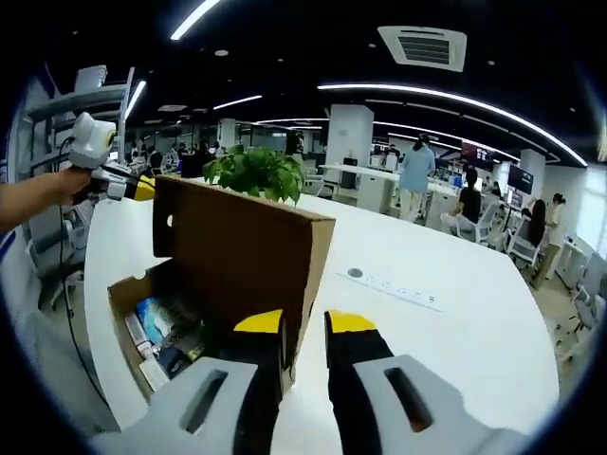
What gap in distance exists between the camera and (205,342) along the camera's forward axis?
0.211m

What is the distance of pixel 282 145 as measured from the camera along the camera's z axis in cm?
586.2

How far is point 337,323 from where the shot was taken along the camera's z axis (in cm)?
8.9

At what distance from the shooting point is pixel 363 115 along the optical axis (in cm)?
493.0

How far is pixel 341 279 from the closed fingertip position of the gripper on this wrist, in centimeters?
35.2

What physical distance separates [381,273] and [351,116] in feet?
18.621

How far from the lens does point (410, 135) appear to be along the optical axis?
16.846 ft

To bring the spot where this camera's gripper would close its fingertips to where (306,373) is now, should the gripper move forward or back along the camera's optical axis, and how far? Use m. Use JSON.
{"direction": "forward", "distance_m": 0.104}

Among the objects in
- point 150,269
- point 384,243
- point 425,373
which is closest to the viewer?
point 425,373

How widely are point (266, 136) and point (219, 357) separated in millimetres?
6486

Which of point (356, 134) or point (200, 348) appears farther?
point (356, 134)

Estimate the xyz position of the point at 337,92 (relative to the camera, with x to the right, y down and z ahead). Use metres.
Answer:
(0.849, -3.431, 4.360)

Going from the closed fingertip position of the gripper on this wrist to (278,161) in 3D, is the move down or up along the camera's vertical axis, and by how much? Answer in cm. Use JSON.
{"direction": "up", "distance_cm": 27.0}

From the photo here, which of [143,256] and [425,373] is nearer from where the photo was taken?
[425,373]

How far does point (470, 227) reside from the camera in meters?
1.729

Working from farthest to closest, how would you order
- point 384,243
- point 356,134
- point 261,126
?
point 261,126 → point 356,134 → point 384,243

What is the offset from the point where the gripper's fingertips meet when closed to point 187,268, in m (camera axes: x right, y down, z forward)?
(-0.209, 0.020, 0.164)

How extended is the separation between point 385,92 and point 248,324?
16.797 feet

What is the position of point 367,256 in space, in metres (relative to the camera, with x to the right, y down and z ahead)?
(0.188, 0.097, 0.573)

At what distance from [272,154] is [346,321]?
62.8 cm

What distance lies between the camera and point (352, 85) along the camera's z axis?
329.5cm

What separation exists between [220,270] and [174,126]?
6930mm

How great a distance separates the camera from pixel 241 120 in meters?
5.795

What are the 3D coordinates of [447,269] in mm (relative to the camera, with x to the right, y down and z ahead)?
(453, 145, 507)

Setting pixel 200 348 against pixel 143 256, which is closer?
pixel 200 348

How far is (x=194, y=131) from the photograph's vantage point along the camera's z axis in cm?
530.4

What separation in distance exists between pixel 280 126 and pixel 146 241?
19.929 feet
